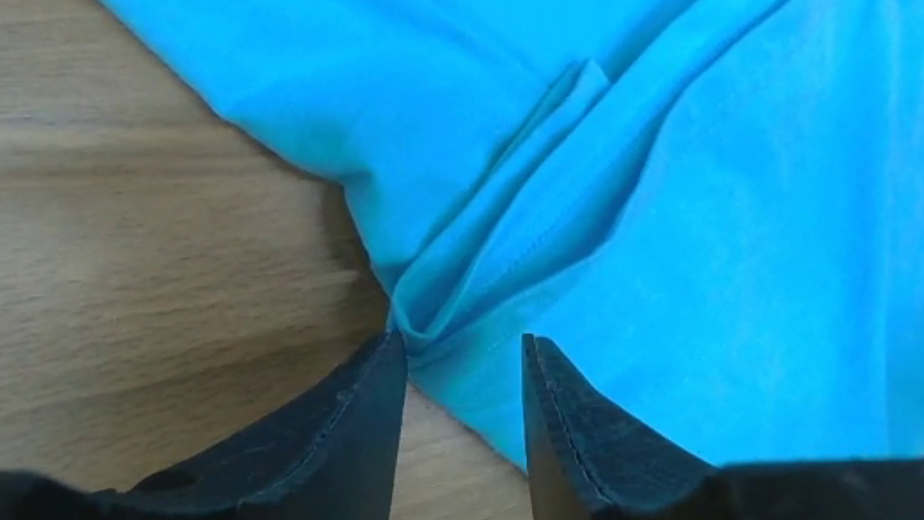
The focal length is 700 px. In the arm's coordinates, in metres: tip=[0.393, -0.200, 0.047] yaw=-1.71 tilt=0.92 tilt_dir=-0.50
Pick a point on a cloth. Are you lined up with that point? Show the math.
Cloth: pixel (667, 107)
Going straight down, the gripper lands at: (429, 336)
Error right in the image ≈ 0.073 m
Error up in the image ≈ 0.061 m
Image right, in the arm's axes = (cos(yaw), sin(yaw)) = (cos(-1.71), sin(-1.71)) = (-0.139, -0.990)
Image up, in the arm's axes = (-sin(yaw), cos(yaw)) = (0.990, -0.139)
Move = error right × image right + error up × image up = 0.073 × (-0.139, -0.990) + 0.061 × (0.990, -0.139) = (0.050, -0.081) m
Goal = tip + move = (0.393, -0.200) + (0.050, -0.081) = (0.443, -0.281) m
Length of the move = √(0.050² + (-0.081)²) = 0.095 m
Lined up (within 0.02 m)? 0.095 ≥ 0.02, so no
